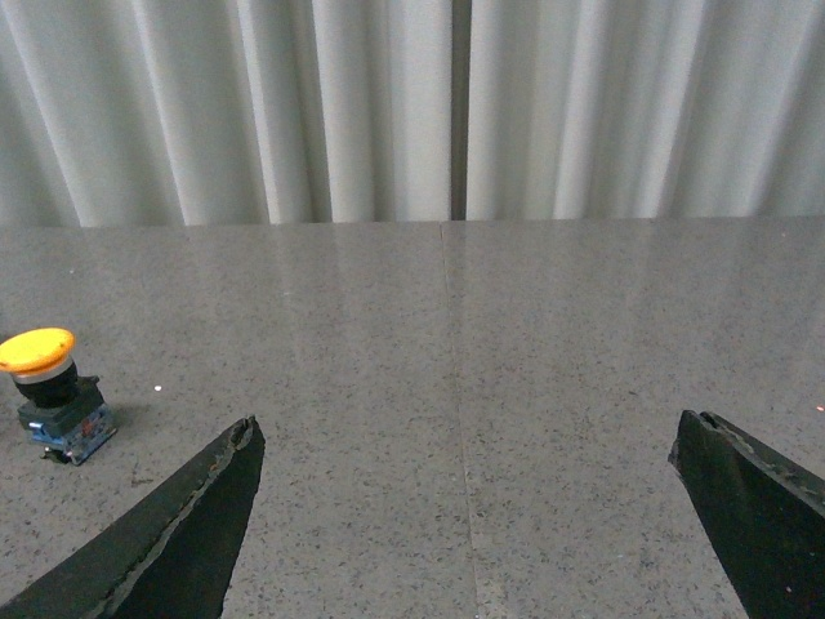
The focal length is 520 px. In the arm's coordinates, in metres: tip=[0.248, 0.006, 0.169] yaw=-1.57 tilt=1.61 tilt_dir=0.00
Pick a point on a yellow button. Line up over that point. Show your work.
Yellow button: pixel (35, 351)
Where the gripper would land: below the image
Error right in the image ≈ -0.215 m
Error up in the image ≈ 0.154 m
Image right, in the arm's axes = (cos(yaw), sin(yaw)) = (cos(-1.57), sin(-1.57)) = (0.001, -1.000)
Image up, in the arm's axes = (-sin(yaw), cos(yaw)) = (1.000, 0.001)
Move = error right × image right + error up × image up = -0.215 × (0.001, -1.000) + 0.154 × (1.000, 0.001) = (0.154, 0.215) m
New position = tip + move = (0.248, 0.006) + (0.154, 0.215) = (0.402, 0.221) m
Length of the move = √(0.154² + 0.215²) = 0.264 m
Already lined up (within 0.02 m)? 0.264 ≥ 0.02, so no
